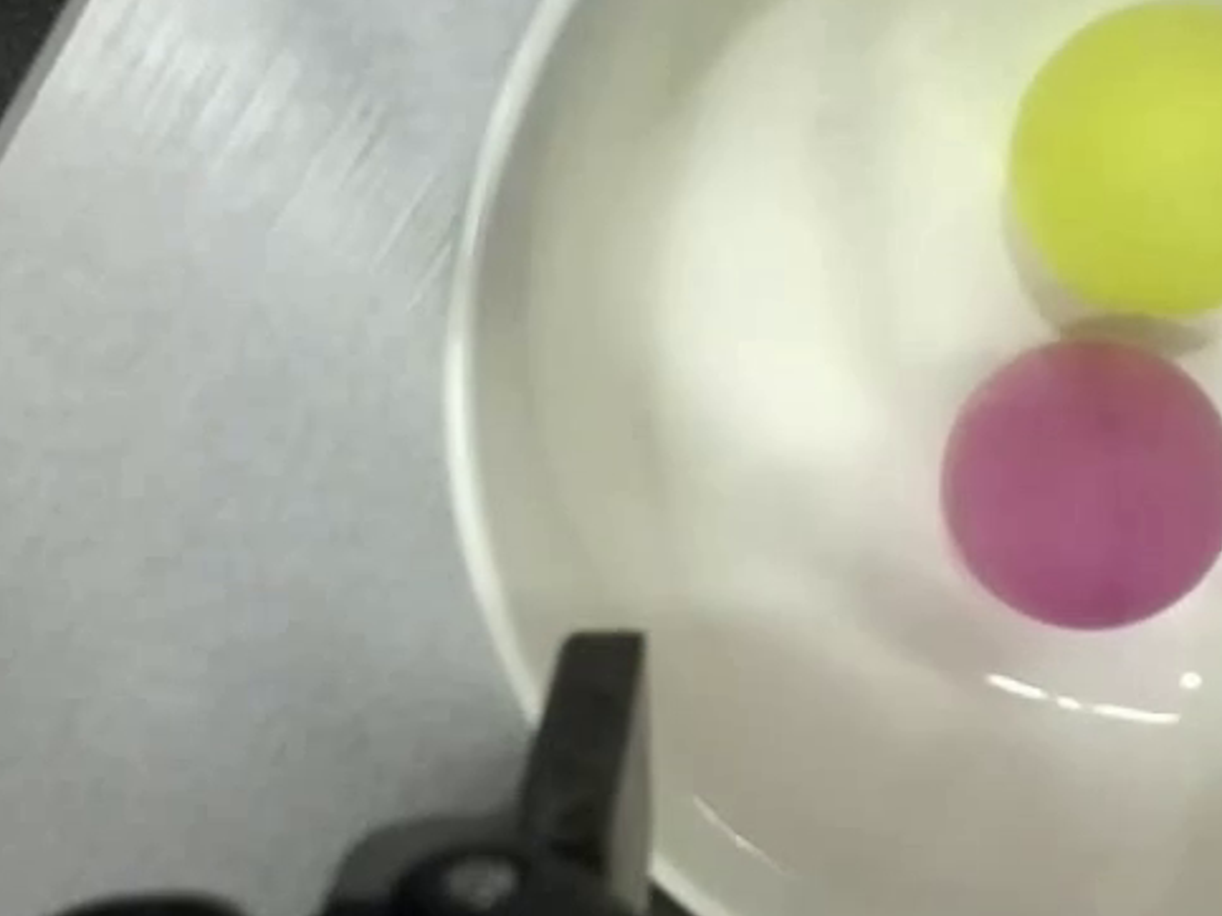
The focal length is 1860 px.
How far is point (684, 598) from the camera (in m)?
0.246
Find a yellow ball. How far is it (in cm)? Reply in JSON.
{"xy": [1165, 160], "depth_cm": 22.3}
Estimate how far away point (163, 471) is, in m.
0.287
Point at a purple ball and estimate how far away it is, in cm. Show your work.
Pixel: (1094, 487)
Edge pixels: (1060, 625), (1117, 345)
Size in pixels = √((1117 - 1060)² + (625 - 345)²) = 286 px
Physical size ≈ 3.9 cm
Depth = focal length · physical size / size in pixels = 1860 · 3.9 / 286 = 25.4 cm
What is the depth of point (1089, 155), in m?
0.225
